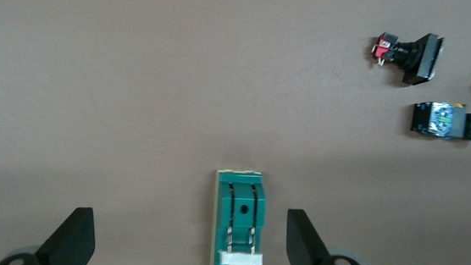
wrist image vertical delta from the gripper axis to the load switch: 7.5 cm down
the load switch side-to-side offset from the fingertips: 3.6 cm right
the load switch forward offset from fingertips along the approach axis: 13.8 cm
